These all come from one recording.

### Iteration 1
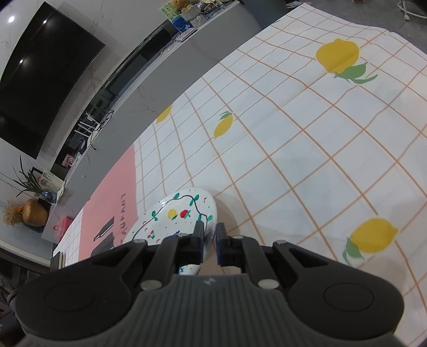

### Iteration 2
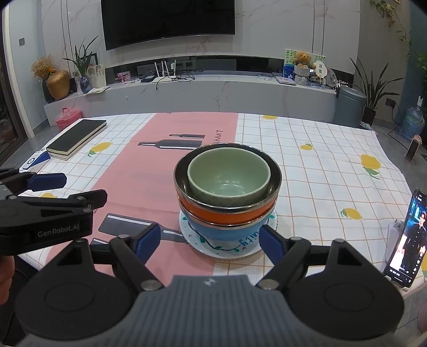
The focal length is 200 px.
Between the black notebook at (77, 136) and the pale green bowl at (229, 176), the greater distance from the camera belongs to the black notebook.
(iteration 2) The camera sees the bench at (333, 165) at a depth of 417 mm.
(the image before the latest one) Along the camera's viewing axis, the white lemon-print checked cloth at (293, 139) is 195 mm out.
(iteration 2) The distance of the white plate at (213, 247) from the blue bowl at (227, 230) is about 65 mm.
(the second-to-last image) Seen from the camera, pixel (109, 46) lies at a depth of 1065 mm.
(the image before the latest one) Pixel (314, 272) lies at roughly 58 mm from the camera.
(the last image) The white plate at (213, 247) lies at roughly 259 mm from the camera.
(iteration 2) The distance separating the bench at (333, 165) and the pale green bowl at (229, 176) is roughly 314 mm.
